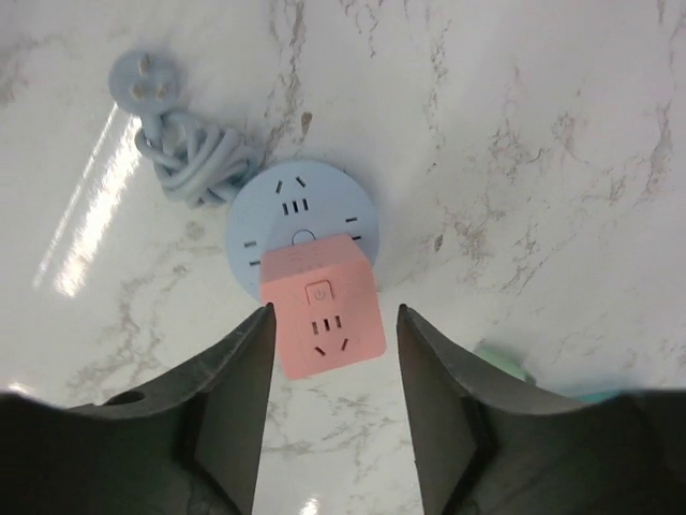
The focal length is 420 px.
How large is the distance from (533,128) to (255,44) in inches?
7.91

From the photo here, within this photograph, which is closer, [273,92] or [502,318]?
[273,92]

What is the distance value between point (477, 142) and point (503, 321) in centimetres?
14.1

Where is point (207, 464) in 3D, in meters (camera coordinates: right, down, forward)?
(-0.024, 0.036, 0.073)

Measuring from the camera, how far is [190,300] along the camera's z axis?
0.301 meters

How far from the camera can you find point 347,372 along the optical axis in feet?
1.079

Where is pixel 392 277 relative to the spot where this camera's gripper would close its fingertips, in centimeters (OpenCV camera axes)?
(4.1, -0.7, 16.6)

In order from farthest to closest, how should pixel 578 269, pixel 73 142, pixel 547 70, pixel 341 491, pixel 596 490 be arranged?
pixel 341 491 → pixel 578 269 → pixel 547 70 → pixel 73 142 → pixel 596 490

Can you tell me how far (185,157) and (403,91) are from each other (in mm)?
150

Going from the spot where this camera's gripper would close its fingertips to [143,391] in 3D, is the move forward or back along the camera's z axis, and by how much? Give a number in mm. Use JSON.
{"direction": "back", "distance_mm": 70}

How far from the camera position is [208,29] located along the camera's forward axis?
0.262 m

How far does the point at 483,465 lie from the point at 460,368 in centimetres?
2.8

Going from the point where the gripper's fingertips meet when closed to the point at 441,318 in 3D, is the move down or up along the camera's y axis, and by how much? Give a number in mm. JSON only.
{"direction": "down", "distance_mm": 26}

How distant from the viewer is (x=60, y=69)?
10.14 inches

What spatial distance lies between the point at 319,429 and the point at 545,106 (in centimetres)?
29.8

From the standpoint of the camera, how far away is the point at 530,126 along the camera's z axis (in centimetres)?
30.0

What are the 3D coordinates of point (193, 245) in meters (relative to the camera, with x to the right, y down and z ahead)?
(-0.103, -0.009, 0.292)

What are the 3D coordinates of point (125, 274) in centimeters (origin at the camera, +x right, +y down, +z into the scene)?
(-15.0, 1.1, 29.1)

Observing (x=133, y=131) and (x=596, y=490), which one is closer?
(x=596, y=490)

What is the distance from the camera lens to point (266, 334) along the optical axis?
0.130 m

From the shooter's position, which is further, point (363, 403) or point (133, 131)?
point (363, 403)

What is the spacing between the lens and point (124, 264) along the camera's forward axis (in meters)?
0.290

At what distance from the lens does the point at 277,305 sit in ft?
0.706

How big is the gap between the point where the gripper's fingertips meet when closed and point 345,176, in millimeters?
136

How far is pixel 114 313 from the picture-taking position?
297 millimetres

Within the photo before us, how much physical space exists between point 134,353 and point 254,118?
190 mm

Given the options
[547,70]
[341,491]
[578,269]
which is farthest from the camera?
[341,491]
